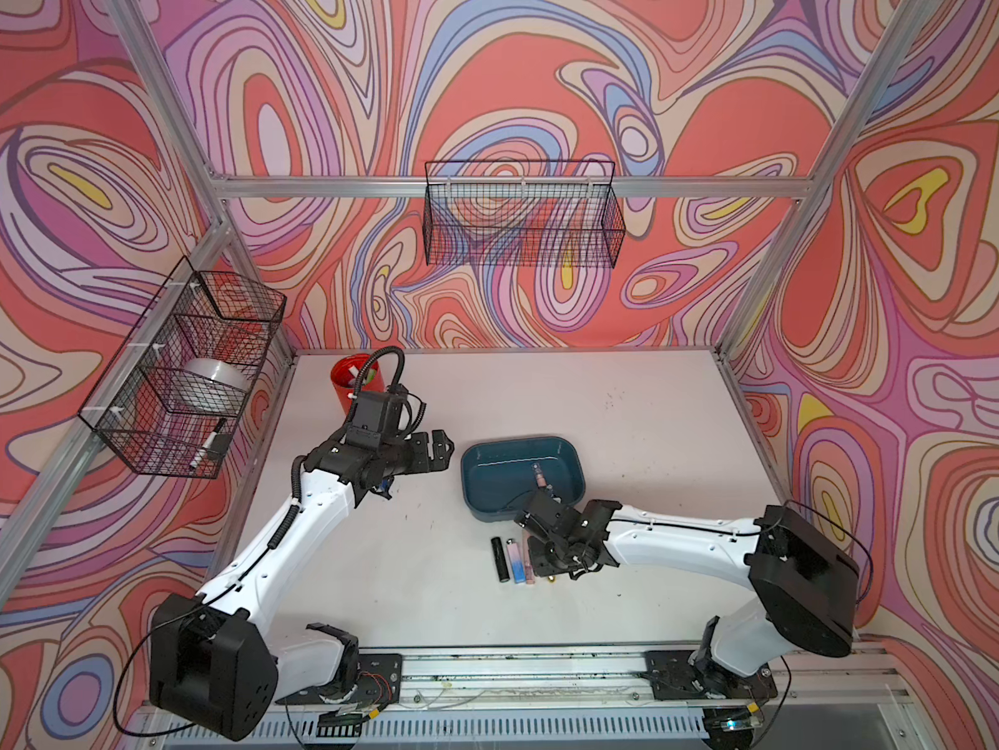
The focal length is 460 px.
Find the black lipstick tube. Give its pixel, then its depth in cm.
(501, 564), 85.8 cm
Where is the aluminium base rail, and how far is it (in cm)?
(663, 686), 71.8 cm
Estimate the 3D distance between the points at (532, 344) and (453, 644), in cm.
76.0
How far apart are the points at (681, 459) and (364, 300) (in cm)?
84.1
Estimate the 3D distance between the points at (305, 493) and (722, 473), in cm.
86.5
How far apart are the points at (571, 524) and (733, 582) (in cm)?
23.2
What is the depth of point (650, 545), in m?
0.543
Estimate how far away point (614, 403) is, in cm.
112.2
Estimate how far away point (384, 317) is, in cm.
118.4
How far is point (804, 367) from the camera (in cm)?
96.0
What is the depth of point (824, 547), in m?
0.473
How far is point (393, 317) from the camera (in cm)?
118.4
